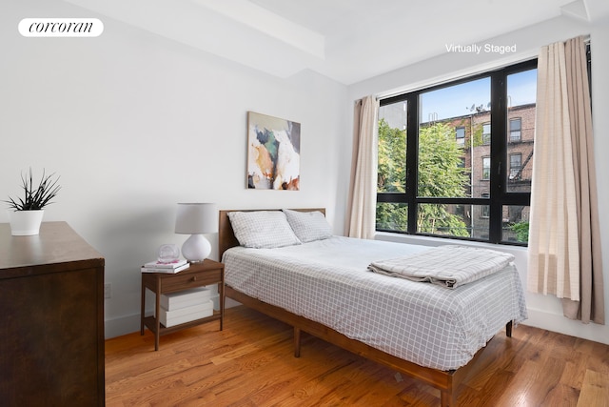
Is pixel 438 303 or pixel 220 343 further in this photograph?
pixel 220 343

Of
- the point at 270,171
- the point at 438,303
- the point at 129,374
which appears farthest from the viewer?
the point at 270,171

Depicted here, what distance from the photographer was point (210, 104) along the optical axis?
2873mm

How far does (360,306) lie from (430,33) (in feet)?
8.51

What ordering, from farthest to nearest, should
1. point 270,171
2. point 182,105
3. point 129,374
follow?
1. point 270,171
2. point 182,105
3. point 129,374

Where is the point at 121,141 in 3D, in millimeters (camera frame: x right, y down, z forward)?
(-1416, -478, 2377)

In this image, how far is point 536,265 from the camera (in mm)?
2631

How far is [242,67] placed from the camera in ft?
10.1

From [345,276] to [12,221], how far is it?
164cm

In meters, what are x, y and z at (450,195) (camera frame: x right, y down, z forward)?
(1.64, -0.09, 3.46)

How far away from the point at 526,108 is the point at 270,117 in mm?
2498

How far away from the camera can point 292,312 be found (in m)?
2.13

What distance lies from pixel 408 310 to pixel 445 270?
38 cm

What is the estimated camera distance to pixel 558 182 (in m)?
2.50

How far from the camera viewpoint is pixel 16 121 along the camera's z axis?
1.98 m

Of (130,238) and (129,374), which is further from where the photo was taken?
(130,238)

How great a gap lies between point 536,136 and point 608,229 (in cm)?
89

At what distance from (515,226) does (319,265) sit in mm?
2111

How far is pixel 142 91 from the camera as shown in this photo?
2469mm

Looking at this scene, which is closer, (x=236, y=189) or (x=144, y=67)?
(x=144, y=67)

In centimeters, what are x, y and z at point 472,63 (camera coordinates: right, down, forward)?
(169, -141, 309)

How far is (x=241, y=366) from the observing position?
1958 mm

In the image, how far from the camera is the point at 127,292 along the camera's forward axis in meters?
2.44
